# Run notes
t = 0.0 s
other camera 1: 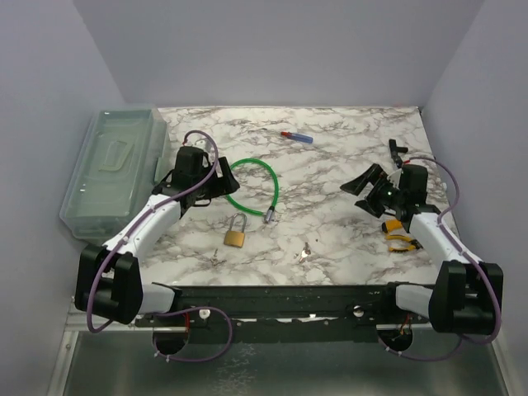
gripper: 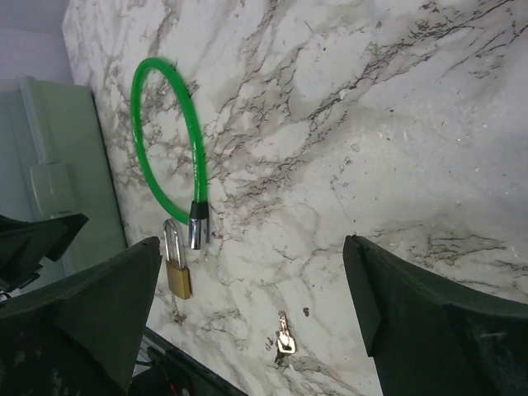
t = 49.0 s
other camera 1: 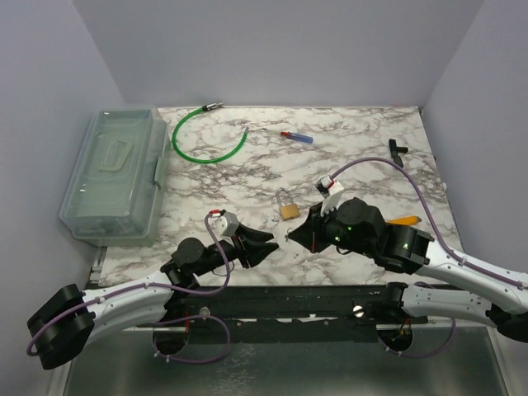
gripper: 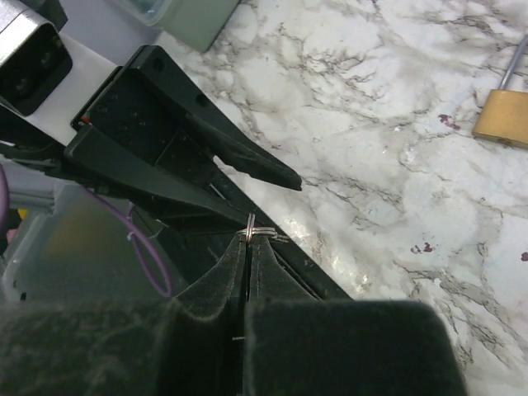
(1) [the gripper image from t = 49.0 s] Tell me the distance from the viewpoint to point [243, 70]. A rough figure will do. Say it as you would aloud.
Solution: forty-nine centimetres
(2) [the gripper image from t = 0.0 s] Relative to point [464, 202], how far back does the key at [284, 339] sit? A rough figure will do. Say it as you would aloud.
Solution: fifteen centimetres
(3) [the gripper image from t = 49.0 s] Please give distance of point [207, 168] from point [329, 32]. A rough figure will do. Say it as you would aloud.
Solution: twenty-nine centimetres
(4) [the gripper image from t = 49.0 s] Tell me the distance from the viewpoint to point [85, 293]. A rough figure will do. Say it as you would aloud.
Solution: fifty-nine centimetres
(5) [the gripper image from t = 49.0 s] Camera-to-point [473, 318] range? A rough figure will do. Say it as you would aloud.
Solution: twenty-nine centimetres
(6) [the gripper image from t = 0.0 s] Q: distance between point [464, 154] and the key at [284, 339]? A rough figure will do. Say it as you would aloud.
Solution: twenty-four centimetres
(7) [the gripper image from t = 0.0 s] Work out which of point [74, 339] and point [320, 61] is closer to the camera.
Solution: point [74, 339]
